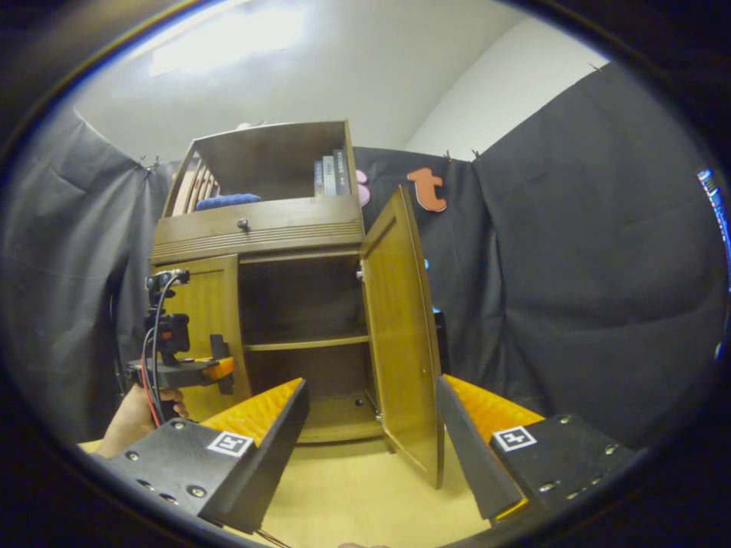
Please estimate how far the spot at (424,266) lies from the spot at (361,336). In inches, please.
about 12.9 inches
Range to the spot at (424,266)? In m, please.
about 0.258 metres
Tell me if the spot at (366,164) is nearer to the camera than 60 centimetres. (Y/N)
N
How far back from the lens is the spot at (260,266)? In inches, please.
about 21.1 inches
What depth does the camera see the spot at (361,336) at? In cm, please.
about 53.0 centimetres
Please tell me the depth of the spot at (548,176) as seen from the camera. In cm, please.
about 73.3 centimetres
